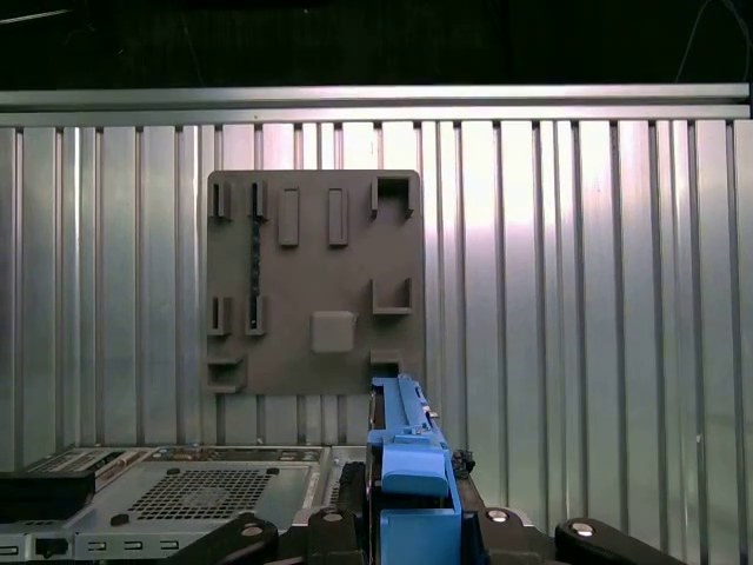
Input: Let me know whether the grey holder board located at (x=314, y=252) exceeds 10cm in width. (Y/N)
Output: Y.
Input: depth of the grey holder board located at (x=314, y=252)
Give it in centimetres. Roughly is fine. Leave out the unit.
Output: 45
